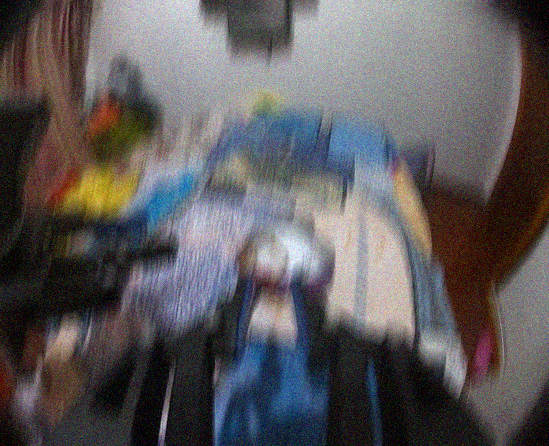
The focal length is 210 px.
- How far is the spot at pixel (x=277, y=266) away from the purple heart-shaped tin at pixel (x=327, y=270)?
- around 5.2 cm
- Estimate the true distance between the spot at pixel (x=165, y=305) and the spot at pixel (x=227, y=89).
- around 150.2 cm
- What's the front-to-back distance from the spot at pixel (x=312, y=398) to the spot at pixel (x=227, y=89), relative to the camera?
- around 113.5 cm
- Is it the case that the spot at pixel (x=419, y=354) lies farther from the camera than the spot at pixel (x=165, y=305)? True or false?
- false
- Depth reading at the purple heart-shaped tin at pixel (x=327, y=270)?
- around 18.9 cm
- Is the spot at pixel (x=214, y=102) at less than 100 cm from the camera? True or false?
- false
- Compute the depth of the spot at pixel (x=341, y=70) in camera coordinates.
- around 100.3 cm
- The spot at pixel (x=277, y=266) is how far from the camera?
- around 21.3 cm
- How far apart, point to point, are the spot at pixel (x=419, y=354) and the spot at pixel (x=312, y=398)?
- around 11.4 cm
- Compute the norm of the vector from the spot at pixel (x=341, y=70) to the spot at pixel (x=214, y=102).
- around 92.2 cm
